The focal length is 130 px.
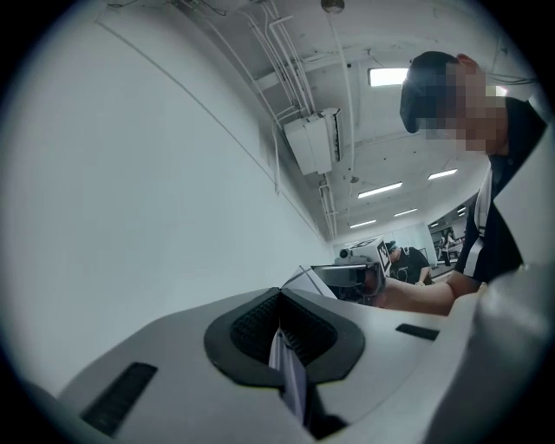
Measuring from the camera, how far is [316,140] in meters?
1.53

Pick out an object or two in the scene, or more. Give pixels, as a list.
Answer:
- cloth (290, 378)

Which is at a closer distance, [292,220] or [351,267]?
[351,267]

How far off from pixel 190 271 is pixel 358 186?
4.36 meters

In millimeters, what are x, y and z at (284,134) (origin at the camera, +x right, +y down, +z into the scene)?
(124, -1297, 1731)

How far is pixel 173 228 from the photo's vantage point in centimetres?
36.4

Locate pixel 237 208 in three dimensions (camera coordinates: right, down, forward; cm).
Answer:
(-21.6, -7.4, 69.8)

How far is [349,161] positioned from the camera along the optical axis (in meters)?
2.72

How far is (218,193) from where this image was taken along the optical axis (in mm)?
594

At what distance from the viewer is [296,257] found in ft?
4.42

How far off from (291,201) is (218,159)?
1257mm

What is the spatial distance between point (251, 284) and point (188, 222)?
0.41m

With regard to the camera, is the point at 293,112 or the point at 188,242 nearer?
the point at 188,242

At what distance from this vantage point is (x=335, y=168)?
295.6 centimetres

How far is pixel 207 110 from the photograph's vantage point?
0.62 meters

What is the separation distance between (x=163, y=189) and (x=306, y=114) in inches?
78.07

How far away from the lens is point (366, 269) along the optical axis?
0.19m

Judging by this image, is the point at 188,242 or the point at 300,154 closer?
the point at 188,242
